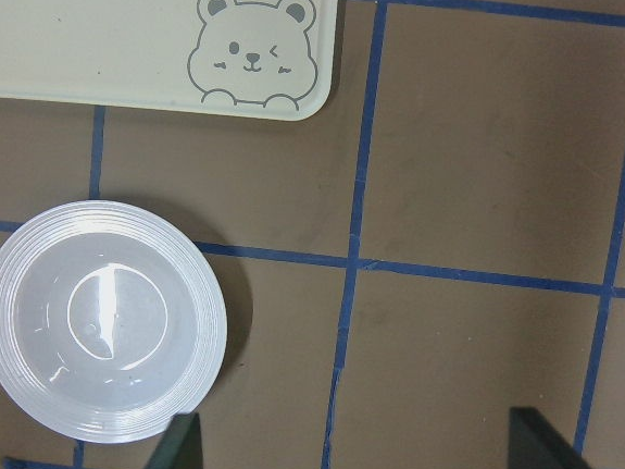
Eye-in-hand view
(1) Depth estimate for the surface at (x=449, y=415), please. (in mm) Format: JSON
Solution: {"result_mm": 485}
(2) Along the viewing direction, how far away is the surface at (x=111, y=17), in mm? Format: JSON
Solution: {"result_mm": 452}
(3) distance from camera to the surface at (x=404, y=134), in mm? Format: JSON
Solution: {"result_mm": 458}
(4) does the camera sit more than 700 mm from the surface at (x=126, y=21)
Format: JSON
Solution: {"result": false}
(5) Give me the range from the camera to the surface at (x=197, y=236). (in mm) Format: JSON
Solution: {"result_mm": 474}
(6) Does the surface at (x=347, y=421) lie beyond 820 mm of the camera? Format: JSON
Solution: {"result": false}
